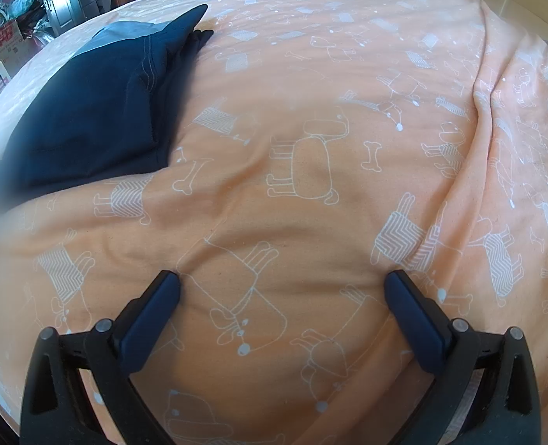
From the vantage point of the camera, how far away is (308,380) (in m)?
0.081

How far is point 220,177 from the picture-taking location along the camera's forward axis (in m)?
0.111

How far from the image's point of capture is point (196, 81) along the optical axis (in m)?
0.179

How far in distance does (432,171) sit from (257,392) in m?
0.145

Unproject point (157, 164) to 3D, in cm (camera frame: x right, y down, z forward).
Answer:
(-6.7, -3.3, 12.5)

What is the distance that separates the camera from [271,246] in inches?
4.15

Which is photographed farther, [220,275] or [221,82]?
[221,82]

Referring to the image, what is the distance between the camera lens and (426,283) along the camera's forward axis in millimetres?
93

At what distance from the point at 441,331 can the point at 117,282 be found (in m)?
0.138

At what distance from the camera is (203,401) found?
77 millimetres

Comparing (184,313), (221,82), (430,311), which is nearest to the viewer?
(430,311)

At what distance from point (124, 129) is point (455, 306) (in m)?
0.210

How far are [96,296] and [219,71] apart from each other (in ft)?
0.651

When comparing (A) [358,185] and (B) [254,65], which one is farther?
(B) [254,65]

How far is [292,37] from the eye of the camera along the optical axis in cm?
21.1

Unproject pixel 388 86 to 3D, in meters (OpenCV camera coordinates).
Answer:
(0.096, -0.113, 0.161)

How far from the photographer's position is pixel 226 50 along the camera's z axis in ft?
0.680

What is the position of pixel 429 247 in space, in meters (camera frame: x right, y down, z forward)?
(0.075, 0.013, 0.099)

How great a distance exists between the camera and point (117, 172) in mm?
123

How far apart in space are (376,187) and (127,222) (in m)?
0.130

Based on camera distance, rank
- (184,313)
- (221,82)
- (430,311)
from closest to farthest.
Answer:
(430,311) < (184,313) < (221,82)

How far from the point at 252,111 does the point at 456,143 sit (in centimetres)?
14.5

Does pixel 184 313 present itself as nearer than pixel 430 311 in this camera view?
No
